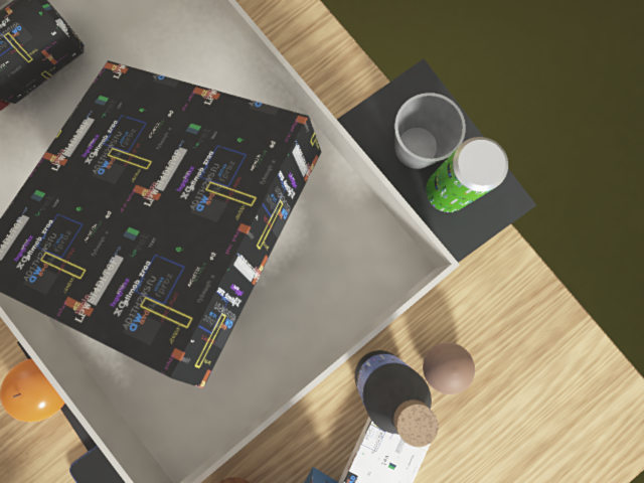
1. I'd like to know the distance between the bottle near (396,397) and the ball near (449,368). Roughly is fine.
Approx. 156 millimetres.
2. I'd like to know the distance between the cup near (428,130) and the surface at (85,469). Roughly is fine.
Approx. 556 millimetres.
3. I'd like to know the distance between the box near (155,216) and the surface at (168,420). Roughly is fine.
Approx. 267 millimetres.
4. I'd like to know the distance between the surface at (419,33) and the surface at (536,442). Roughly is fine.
Approx. 1301 millimetres.
